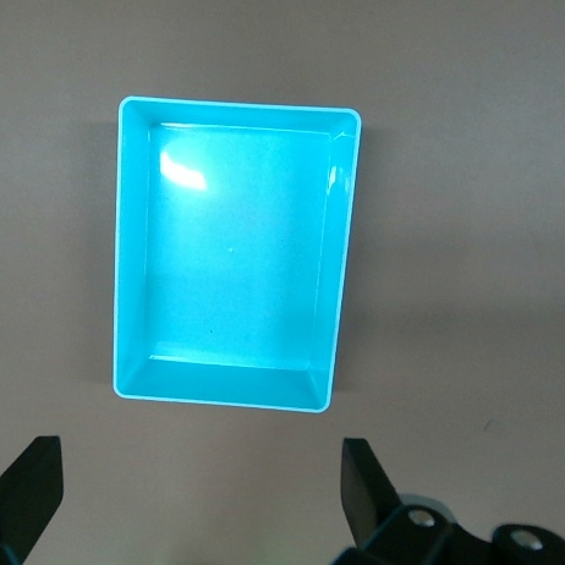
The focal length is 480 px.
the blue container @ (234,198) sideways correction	Right: 1.3 cm.
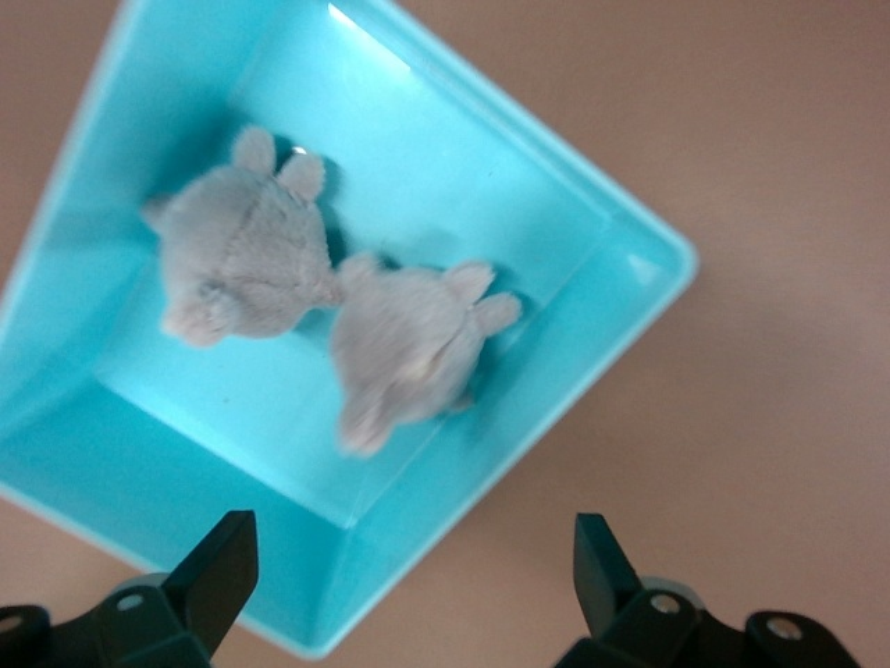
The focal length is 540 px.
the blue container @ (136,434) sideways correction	Left: 20.4 cm.
